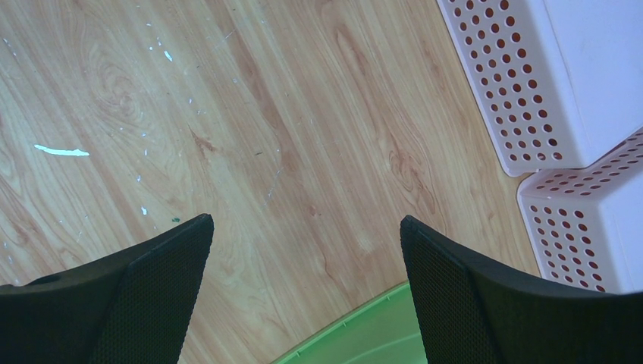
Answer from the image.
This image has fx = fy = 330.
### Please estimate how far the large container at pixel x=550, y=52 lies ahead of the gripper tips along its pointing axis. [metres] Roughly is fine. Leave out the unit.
0.17

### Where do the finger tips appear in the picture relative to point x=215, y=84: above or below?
below

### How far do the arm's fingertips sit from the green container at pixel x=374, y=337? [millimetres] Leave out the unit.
200

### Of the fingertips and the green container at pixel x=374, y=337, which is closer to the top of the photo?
the fingertips

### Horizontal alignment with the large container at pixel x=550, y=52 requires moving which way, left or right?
right

